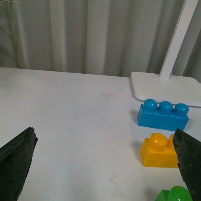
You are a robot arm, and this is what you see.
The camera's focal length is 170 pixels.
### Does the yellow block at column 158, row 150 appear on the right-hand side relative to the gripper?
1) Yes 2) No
1) Yes

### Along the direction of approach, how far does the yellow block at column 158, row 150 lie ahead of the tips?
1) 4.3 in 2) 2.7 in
1) 4.3 in

